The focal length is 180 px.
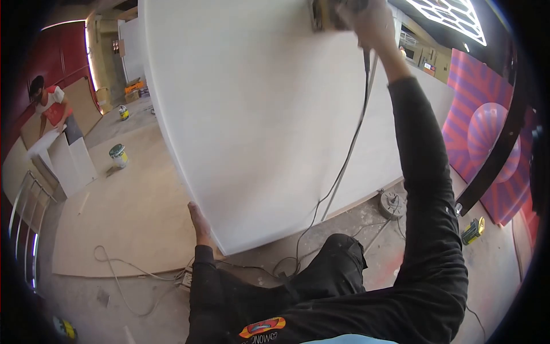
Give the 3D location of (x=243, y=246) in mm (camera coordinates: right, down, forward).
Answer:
(-147, 363, 789)

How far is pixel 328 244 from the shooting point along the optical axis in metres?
0.652

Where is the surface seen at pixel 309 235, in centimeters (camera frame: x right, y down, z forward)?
(20.0, 36.3, 94.3)

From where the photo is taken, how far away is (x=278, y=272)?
2.558 feet

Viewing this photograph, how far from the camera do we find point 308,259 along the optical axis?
0.837 m

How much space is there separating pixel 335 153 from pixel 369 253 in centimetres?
66.6

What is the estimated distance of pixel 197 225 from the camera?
0.475 meters

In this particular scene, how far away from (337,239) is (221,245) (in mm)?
500

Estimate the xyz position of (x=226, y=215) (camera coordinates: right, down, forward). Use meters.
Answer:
(-0.169, 0.159, 0.601)

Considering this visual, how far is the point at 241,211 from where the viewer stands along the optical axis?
2.068 ft

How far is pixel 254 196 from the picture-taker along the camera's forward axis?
2.008 feet

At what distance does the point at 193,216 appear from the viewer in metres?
0.496

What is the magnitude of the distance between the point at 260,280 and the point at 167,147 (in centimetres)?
74.5

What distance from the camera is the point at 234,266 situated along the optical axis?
0.799 meters

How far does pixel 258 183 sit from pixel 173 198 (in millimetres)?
733

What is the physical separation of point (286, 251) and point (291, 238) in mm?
91

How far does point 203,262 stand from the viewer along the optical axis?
0.432 metres

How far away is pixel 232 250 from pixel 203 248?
1.155 feet
